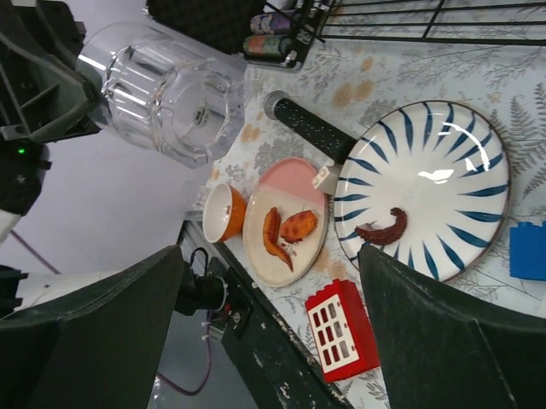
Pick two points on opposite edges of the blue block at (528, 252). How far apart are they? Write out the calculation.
Physical span ≈ 4.2 cm
Edge pixels: (528, 222), (528, 279)
Apparent span = 279 - 222 = 57 px
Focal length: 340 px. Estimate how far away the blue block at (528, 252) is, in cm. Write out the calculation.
Depth = focal length × physical span / apparent span = 340 × 4.2 / 57 = 25.1 cm
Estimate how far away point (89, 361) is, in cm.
7.4
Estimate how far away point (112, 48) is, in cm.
20.5
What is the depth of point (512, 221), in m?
0.283
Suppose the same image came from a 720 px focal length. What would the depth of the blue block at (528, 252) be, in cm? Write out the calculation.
Depth = focal length × physical span / apparent span = 720 × 4.2 / 57 = 53.1 cm
